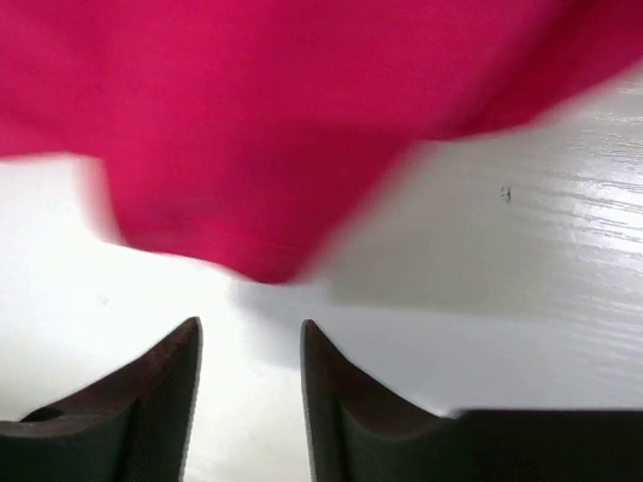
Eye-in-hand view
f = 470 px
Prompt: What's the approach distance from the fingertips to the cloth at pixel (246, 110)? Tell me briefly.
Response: That'd be 0.032m.

